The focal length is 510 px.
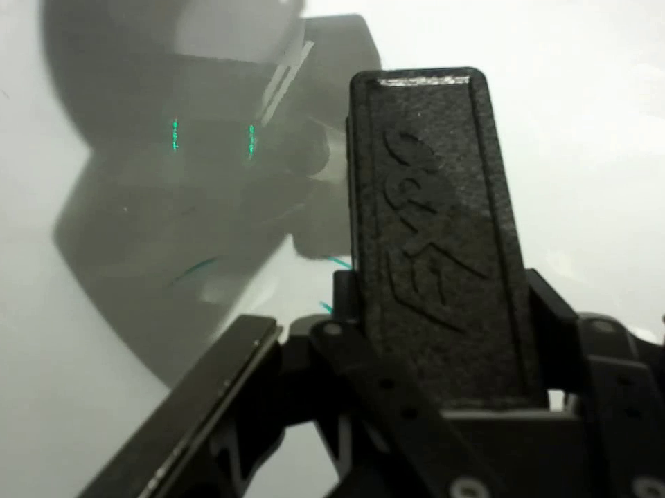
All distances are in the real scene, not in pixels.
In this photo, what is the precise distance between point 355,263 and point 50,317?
0.178 m

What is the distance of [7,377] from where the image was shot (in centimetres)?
24.4

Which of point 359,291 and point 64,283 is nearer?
point 359,291

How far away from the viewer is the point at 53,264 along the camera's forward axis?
0.842ft

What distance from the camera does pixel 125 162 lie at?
272 mm

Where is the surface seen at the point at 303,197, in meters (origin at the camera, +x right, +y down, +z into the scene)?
(-0.016, -0.029, 0.285)

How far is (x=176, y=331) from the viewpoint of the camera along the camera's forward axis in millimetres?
259

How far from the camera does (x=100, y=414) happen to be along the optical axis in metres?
0.247

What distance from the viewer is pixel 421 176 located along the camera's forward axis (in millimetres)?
158

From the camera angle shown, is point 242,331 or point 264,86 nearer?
point 242,331

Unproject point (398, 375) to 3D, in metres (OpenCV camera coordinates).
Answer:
(0.013, 0.024, 0.097)

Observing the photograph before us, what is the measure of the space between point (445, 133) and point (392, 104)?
2.0 cm

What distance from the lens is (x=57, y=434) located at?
0.796ft

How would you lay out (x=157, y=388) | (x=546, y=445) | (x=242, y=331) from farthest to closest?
1. (x=157, y=388)
2. (x=242, y=331)
3. (x=546, y=445)

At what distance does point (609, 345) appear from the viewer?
0.112m

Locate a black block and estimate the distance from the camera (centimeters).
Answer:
[423,180], 15.7 centimeters

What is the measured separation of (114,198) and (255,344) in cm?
18.8

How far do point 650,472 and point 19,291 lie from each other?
0.879 feet
